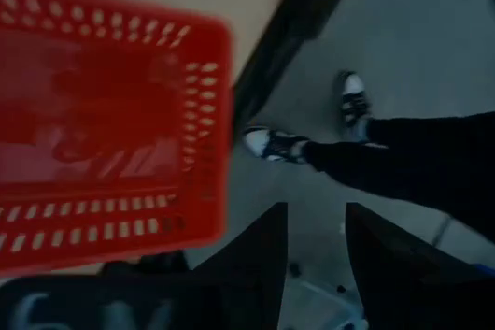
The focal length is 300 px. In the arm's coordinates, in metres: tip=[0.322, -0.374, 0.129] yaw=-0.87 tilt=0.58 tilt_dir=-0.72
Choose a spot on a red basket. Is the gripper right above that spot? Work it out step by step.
Red basket: at (110, 68)
Where the gripper would land: (212, 154)
Gap right in the image ≈ -0.053 m
Gap up in the image ≈ 0.055 m
Image right, in the arm's axes = (cos(yaw), sin(yaw)) = (cos(-0.87), sin(-0.87)) = (0.645, -0.764)
Image up, in the arm's axes = (-sin(yaw), cos(yaw)) = (0.764, 0.645)
Move = gap right × image right + gap up × image up = -0.053 × (0.645, -0.764) + 0.055 × (0.764, 0.645) = (0.008, 0.076) m
Target = tip + move = (0.322, -0.374) + (0.008, 0.076) = (0.330, -0.298) m
Distance to move = √(0.008² + 0.076²) = 0.076 m
Lined up (within 0.02 m)? 0.076 ≥ 0.02, so no
